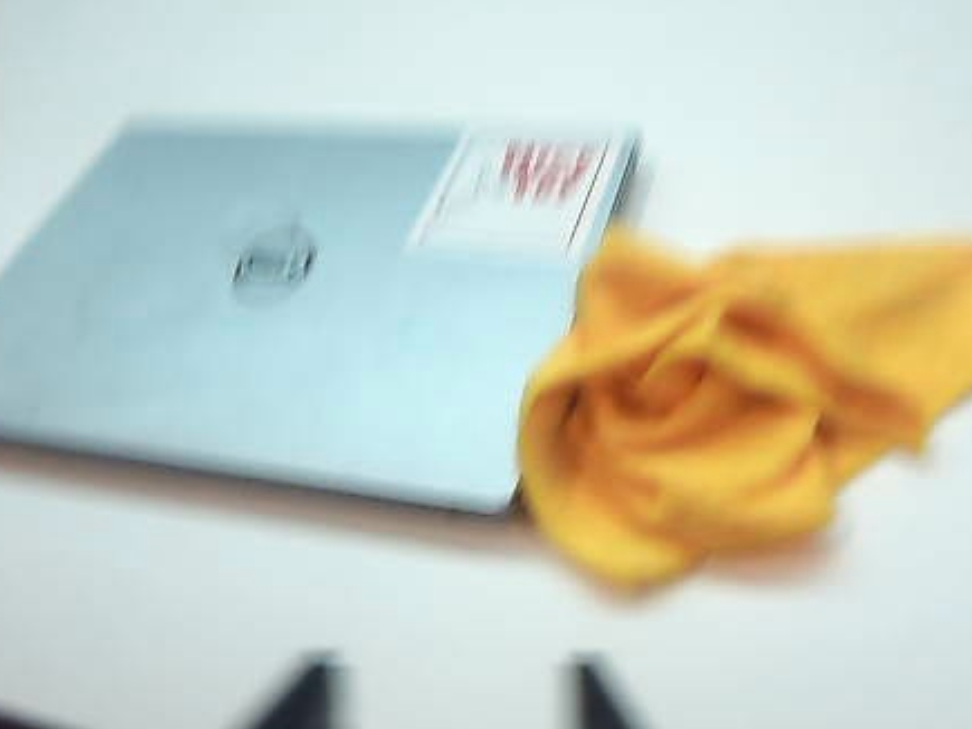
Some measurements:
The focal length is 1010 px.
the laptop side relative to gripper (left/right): Left.
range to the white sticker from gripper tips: 16.4 inches.
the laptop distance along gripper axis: 13.3 inches.
